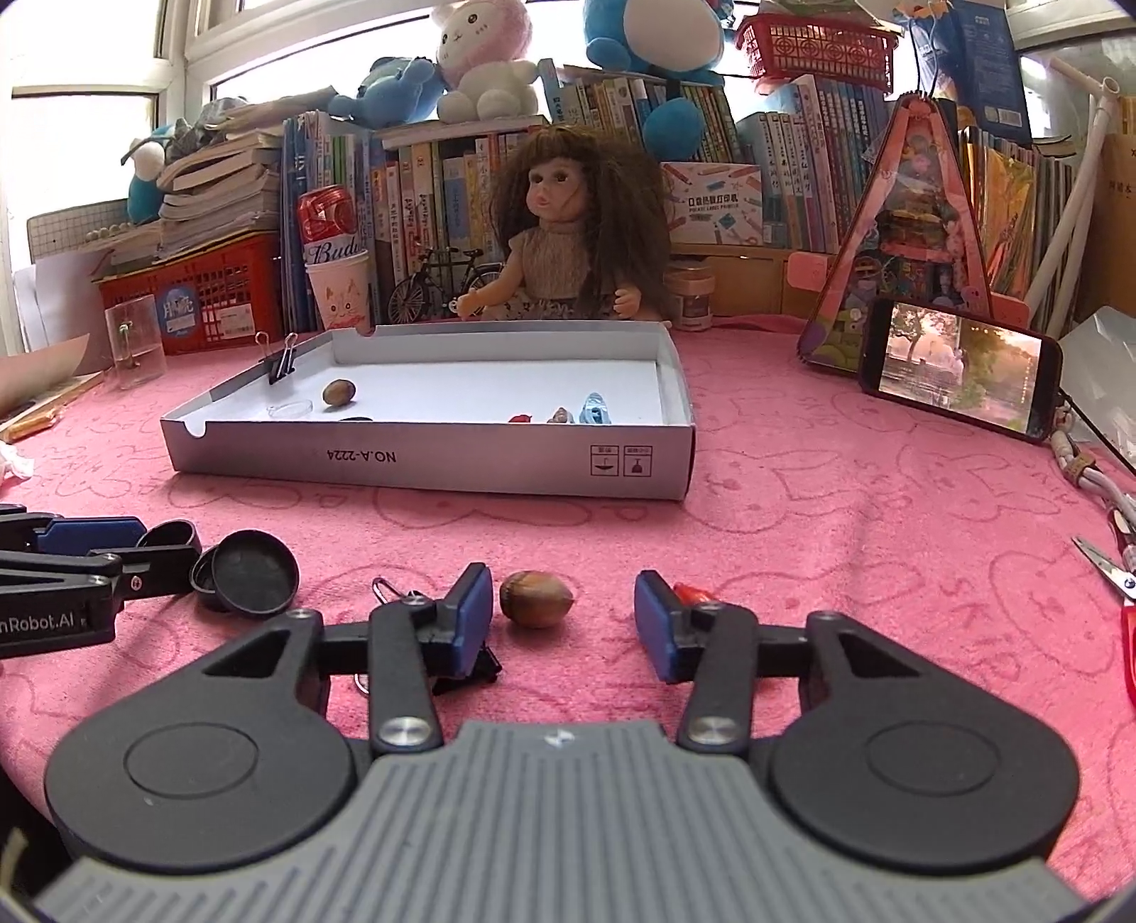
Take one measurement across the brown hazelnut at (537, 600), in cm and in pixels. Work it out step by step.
Physical size ~ 1.9 cm
Edges: (537, 570), (537, 629)
Size in pixels = 629 - 570 = 59 px
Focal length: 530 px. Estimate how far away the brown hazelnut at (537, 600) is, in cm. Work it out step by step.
Distance = focal length * physical size / size in pixels = 530 * 1.9 / 59 = 17.1 cm
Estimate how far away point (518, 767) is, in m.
0.050
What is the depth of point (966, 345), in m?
0.308
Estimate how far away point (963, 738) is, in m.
0.044
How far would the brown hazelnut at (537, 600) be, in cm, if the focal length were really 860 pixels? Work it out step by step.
Distance = focal length * physical size / size in pixels = 860 * 1.9 / 59 = 27.7 cm
